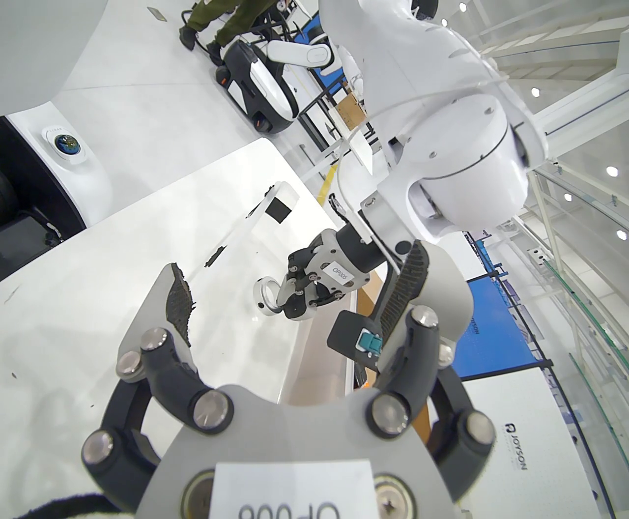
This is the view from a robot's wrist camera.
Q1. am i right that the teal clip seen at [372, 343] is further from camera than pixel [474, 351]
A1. Nope.

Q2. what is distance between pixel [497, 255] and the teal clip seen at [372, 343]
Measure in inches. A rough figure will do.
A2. I'd say 240 inches.

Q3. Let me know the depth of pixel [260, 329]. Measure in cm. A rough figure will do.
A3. Looks like 31 centimeters.

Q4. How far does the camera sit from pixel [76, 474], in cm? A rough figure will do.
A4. The camera is 14 centimeters from pixel [76, 474].

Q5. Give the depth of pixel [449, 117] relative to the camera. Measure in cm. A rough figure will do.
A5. 18 centimeters from the camera.

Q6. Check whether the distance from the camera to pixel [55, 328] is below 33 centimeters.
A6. Yep.

